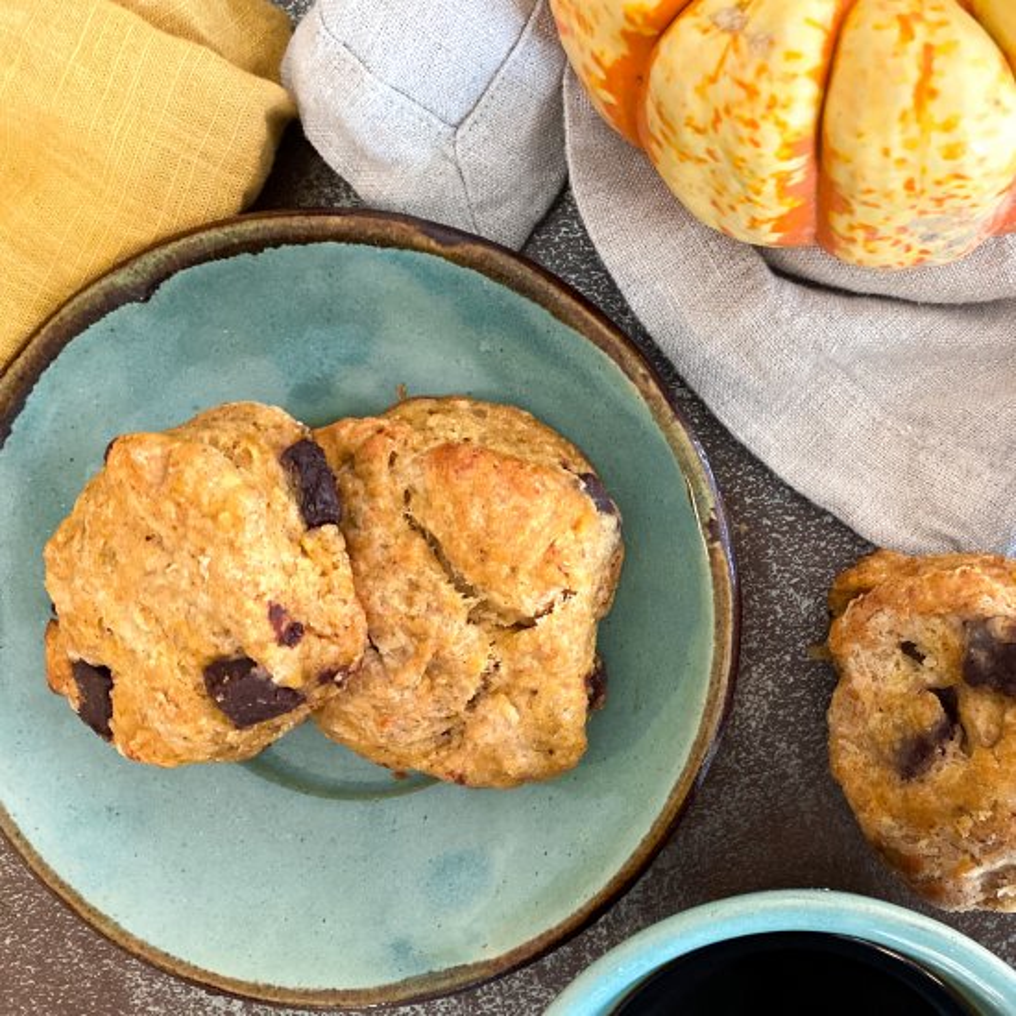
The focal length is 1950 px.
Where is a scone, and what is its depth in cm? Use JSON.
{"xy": [471, 592], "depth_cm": 39.9}
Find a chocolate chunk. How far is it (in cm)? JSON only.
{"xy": [248, 691], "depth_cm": 38.2}
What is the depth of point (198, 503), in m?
0.377
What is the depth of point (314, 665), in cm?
38.4
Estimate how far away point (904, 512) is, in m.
0.436
